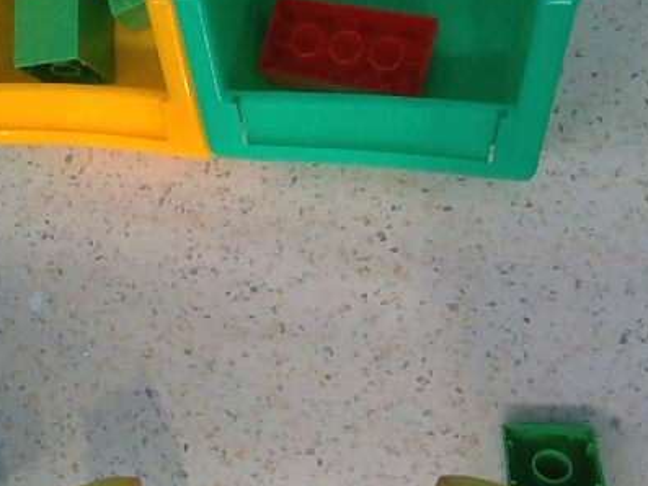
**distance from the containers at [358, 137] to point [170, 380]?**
About 5.3 inches

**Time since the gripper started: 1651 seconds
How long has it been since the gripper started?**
It has been 1651 seconds since the gripper started.

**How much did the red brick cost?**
I can't tell the price of the red brick from the photo.

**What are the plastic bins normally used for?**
Storing and sorting small items

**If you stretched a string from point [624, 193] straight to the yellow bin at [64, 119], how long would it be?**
About 8.7 inches

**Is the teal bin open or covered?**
The teal bin is open at the top.

